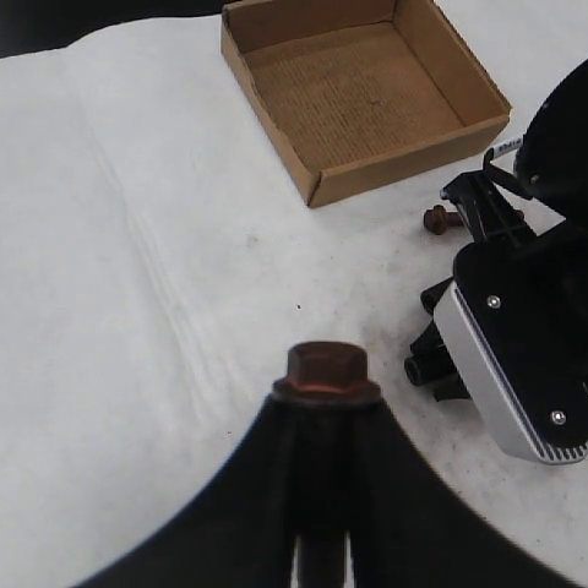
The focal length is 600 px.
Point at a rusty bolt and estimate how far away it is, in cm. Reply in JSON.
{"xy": [325, 370], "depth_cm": 10.8}
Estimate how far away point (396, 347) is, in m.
0.37
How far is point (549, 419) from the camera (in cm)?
21.6
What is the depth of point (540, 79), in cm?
50.4
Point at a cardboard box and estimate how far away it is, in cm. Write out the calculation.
Position in the image: (360, 92)
Edges: (255, 113), (465, 42)
Size in the image = sqrt((465 - 255)**2 + (113 - 42)**2) = 222 px
Physical size ~ 16.7 cm
Distance = focal length * physical size / size in the image = 600 * 16.7 / 222 = 45.1 cm
